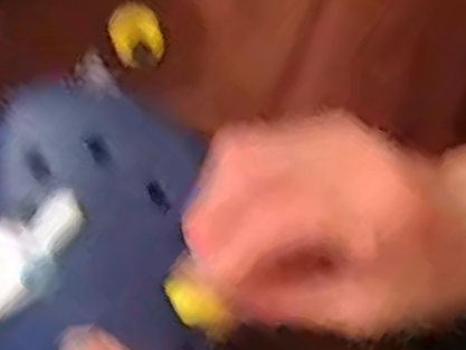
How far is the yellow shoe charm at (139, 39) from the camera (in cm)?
42.3
